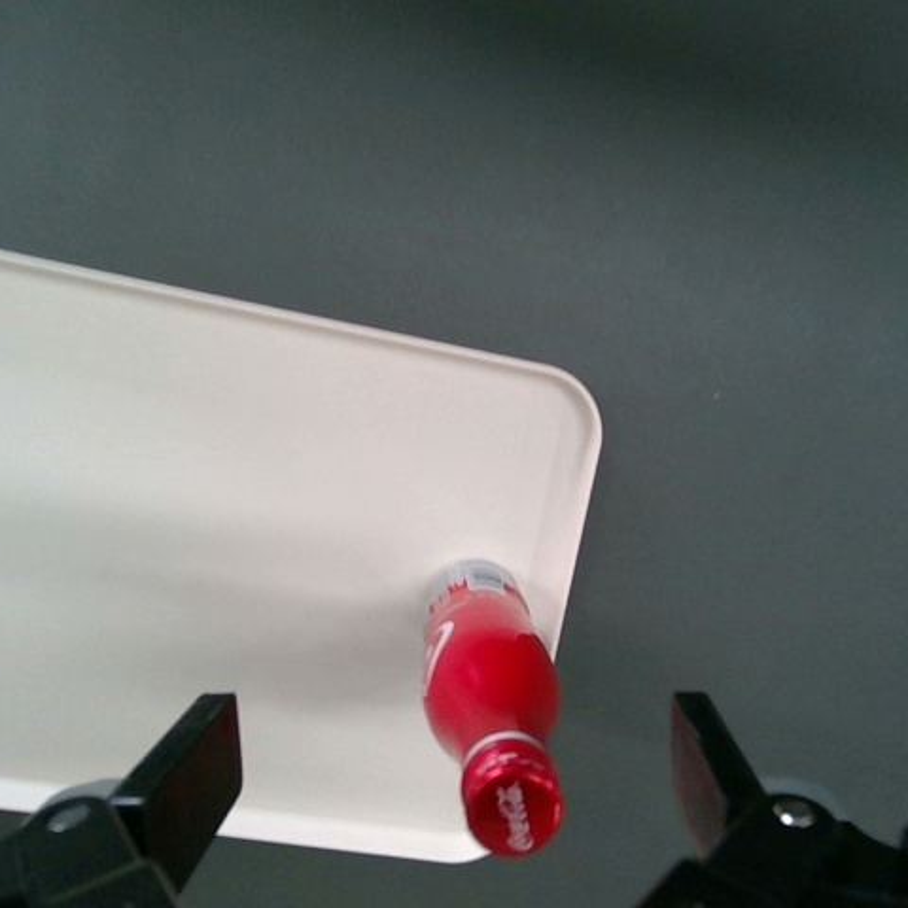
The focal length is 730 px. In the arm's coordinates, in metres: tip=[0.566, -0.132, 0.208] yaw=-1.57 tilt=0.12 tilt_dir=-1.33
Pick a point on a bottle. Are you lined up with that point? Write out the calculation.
Bottle: pixel (488, 683)
Spot straight below the gripper: (427, 523)
Error right in the image ≈ 0.017 m
Error up in the image ≈ -0.032 m
Image right, in the arm's axes = (cos(yaw), sin(yaw)) = (cos(-1.57), sin(-1.57)) = (0.001, -1.000)
Image up, in the arm's axes = (-sin(yaw), cos(yaw)) = (1.000, 0.001)
Move = error right · image right + error up · image up = 0.017 · (0.001, -1.000) + (-0.032) · (1.000, 0.001) = (-0.032, -0.017) m
New position = tip + move = (0.566, -0.132) + (-0.032, -0.017) = (0.534, -0.149) m
Distance to move = √((-0.032)² + (-0.017)²) = 0.036 m
Lined up (within 0.02 m)? 0.036 ≥ 0.02, so no
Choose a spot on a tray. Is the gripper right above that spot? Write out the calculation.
Tray: pixel (165, 492)
Spot straight below the gripper: (427, 523)
Error right in the image ≈ -0.122 m
Error up in the image ≈ 0.019 m
Image right, in the arm's axes = (cos(yaw), sin(yaw)) = (cos(-1.57), sin(-1.57)) = (0.001, -1.000)
Image up, in the arm's axes = (-sin(yaw), cos(yaw)) = (1.000, 0.001)
Move = error right · image right + error up · image up = -0.122 · (0.001, -1.000) + 0.019 · (1.000, 0.001) = (0.019, 0.122) m
New position = tip + move = (0.566, -0.132) + (0.019, 0.122) = (0.585, -0.010) m
Distance to move = √(0.019² + 0.122²) = 0.123 m
Lined up (within 0.02 m)? 0.123 ≥ 0.02, so no
